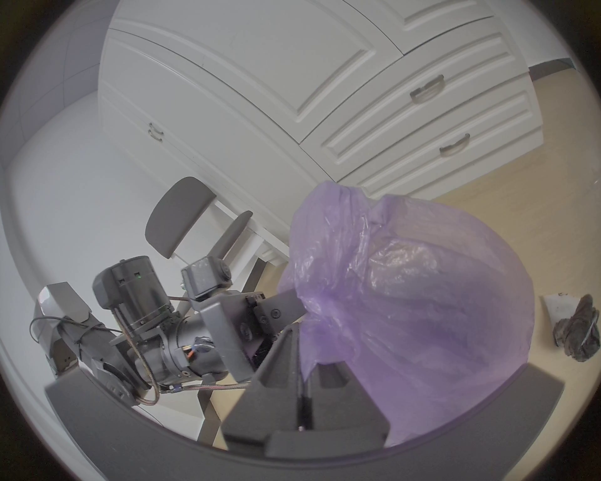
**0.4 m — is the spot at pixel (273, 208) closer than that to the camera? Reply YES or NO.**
NO

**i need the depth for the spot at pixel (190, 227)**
67.7 cm

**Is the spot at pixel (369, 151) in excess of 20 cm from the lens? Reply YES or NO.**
YES

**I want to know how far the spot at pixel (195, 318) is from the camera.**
10.9 cm

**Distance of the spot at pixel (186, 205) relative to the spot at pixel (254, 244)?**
47.7 cm

